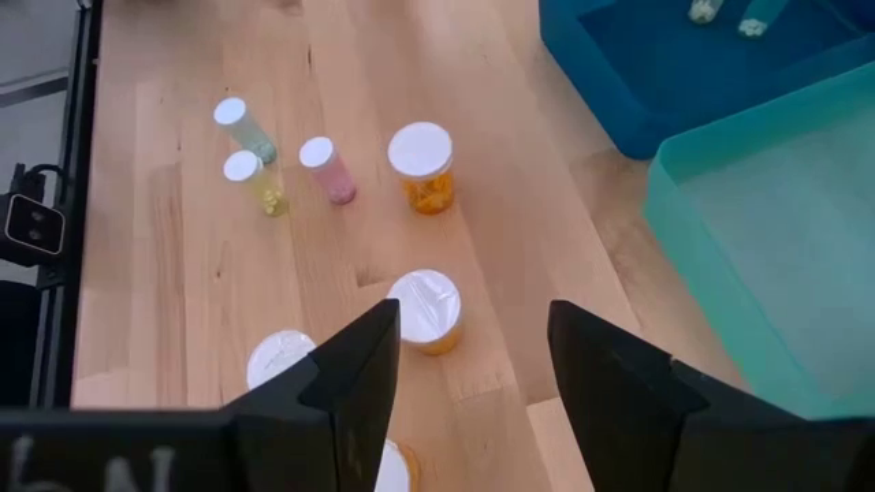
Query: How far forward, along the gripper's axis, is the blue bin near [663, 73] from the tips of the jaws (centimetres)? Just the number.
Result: 32.5
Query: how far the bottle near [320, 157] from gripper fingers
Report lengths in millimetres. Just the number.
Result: 246
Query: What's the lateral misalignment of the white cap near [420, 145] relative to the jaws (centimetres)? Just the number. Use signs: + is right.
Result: -2.3
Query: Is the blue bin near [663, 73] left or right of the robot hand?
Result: right
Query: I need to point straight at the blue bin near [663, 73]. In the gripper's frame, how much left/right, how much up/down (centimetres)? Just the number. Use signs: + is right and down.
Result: [18.9, -6.2]
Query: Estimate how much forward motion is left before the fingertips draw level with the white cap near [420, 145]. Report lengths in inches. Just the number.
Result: 8.7
